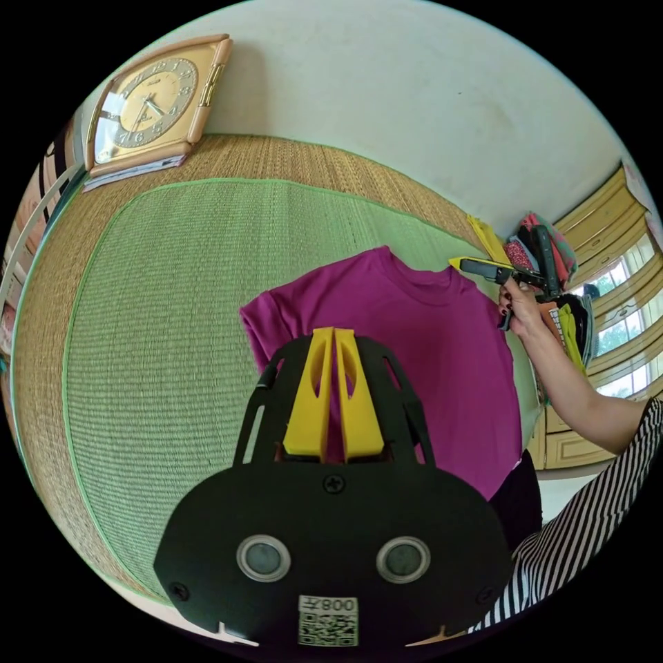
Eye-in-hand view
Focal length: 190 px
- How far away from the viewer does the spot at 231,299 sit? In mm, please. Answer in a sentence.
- The spot at 231,299 has a depth from the camera of 201 mm.
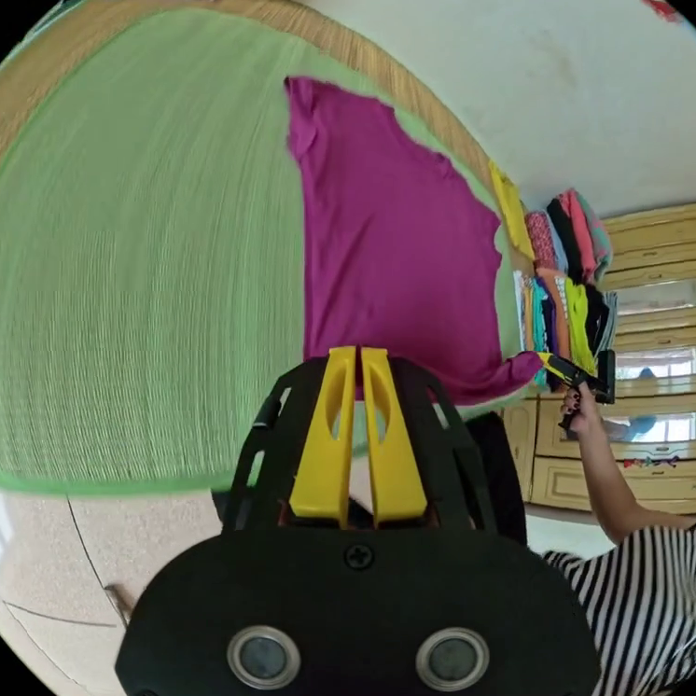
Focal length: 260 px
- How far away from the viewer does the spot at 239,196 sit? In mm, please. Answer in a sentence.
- The spot at 239,196 has a depth from the camera of 233 mm.
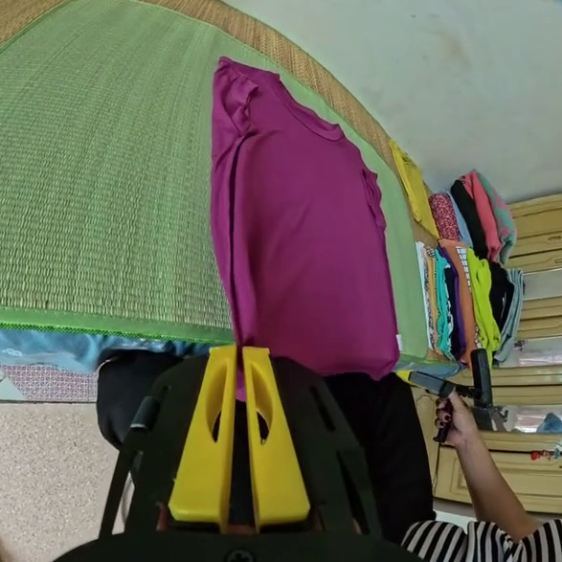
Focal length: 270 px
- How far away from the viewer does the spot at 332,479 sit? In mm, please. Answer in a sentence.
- The spot at 332,479 has a depth from the camera of 60 mm.
